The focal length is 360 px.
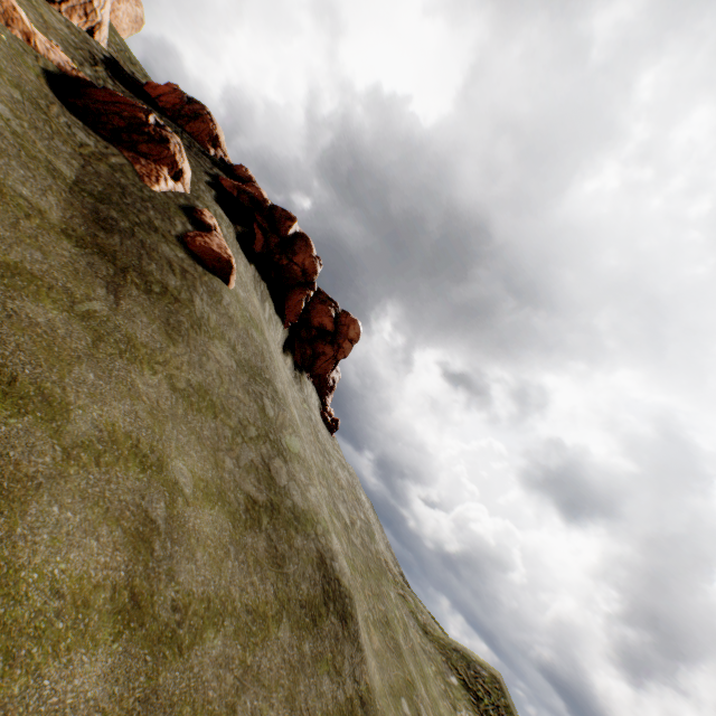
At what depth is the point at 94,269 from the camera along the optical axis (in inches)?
418

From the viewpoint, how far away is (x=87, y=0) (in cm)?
2305

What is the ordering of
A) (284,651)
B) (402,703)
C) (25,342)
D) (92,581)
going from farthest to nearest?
1. (402,703)
2. (284,651)
3. (25,342)
4. (92,581)

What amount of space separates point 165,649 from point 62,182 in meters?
13.8

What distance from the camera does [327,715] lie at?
36.4 ft

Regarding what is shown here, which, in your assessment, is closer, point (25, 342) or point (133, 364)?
point (25, 342)

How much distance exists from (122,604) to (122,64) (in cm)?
3910

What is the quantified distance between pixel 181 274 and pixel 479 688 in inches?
1792

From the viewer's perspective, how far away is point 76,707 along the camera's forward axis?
544 centimetres

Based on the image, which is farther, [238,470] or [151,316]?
[238,470]

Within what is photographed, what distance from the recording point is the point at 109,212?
1282 cm

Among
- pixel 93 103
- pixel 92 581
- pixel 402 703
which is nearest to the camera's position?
pixel 92 581

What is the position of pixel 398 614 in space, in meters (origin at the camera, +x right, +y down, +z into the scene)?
(3.00, 18.88, 26.33)

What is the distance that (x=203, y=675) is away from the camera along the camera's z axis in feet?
26.2

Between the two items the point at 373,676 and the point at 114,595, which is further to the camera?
the point at 373,676

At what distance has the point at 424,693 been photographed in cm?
2267

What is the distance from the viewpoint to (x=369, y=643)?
55.4 feet

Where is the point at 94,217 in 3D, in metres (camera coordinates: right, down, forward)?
(-8.87, -4.73, 12.05)

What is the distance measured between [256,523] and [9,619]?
26.6 ft

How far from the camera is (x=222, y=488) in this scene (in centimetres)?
1185

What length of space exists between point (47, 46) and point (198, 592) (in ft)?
75.8

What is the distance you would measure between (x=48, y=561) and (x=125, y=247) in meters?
10.2

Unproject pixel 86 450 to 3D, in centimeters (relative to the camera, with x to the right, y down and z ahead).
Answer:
(-564, 192, 745)
